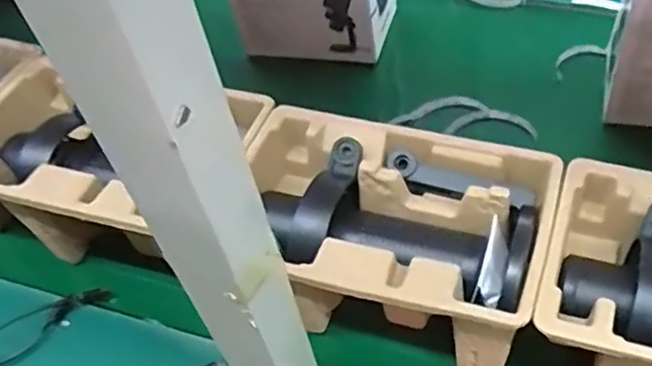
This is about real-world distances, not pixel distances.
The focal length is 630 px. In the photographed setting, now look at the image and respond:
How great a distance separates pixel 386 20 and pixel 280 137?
277mm

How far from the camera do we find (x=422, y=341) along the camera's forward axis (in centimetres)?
48.6

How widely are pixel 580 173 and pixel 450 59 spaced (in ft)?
1.439

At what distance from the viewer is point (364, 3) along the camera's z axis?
63.9 cm

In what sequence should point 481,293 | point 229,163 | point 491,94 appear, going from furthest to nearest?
1. point 491,94
2. point 481,293
3. point 229,163

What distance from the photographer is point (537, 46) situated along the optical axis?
32.25 inches

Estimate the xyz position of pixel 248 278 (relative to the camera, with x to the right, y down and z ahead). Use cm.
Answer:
(-3.7, 4.8, 31.9)

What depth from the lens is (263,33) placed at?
699 millimetres

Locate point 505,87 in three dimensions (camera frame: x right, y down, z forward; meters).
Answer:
(0.247, -0.130, 0.858)

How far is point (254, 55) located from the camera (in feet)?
2.350

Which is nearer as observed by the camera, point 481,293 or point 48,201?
point 481,293

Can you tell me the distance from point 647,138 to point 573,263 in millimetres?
265

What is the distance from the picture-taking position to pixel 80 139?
0.541m

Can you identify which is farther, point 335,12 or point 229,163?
point 335,12

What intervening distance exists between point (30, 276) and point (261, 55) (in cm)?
31.7

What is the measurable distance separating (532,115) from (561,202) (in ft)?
1.607

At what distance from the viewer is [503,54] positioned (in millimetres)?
830

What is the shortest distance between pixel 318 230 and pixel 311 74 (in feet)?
1.067

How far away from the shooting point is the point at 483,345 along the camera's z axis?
16.15 inches

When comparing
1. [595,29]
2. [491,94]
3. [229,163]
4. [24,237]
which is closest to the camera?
[229,163]

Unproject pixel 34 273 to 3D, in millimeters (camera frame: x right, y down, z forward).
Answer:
(-264, 85, 621)

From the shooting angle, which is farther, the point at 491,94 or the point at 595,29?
the point at 491,94

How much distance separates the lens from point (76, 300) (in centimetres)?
53.6
